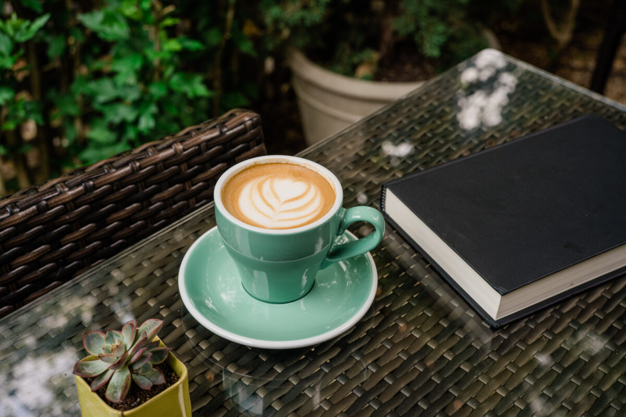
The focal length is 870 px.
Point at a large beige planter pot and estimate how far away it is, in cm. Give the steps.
Location: (336, 97)
Edges: (296, 94), (421, 84)
Apparent span = sqrt((421 - 296)^2 + (94 - 84)^2) = 125 px
Real span ≈ 22.4 cm
Depth = focal length * real span / apparent span = 870 * 22.4 / 125 = 155.9 cm
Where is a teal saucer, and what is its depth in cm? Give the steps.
Location: (274, 319)
Edges: (180, 291), (370, 304)
Apparent span = sqrt((370 - 180)^2 + (304 - 291)^2) = 190 px
Real span ≈ 15.4 cm
Depth = focal length * real span / apparent span = 870 * 15.4 / 190 = 70.5 cm
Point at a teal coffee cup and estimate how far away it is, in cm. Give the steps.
Location: (293, 245)
Edges: (226, 247), (384, 227)
Apparent span = sqrt((384 - 226)^2 + (247 - 227)^2) = 159 px
Real span ≈ 12.4 cm
Depth = focal length * real span / apparent span = 870 * 12.4 / 159 = 67.8 cm
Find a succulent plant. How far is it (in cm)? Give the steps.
Location: (122, 359)
Edges: (77, 375), (168, 347)
Apparent span = sqrt((168 - 77)^2 + (375 - 347)^2) = 95 px
Real span ≈ 6.4 cm
Depth = focal length * real span / apparent span = 870 * 6.4 / 95 = 58.6 cm
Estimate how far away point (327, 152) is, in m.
0.919
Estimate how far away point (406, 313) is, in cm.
74.0
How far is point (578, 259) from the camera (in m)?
0.723
